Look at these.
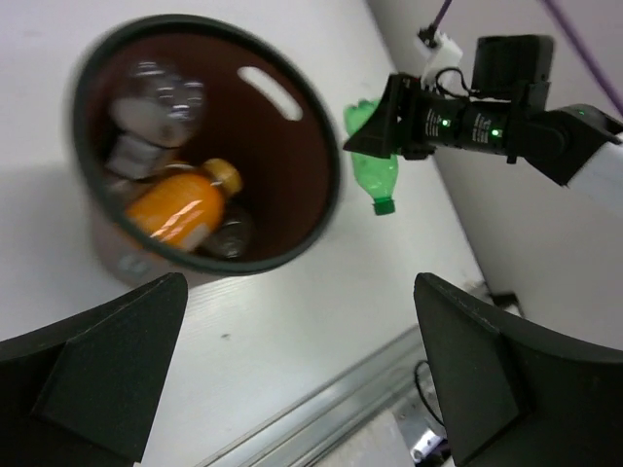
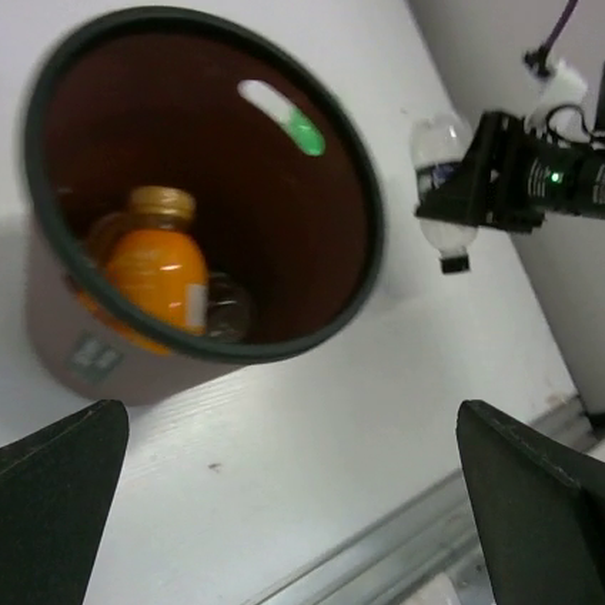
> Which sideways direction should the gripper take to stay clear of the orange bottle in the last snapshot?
Right
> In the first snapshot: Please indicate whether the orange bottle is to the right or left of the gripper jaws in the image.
Left
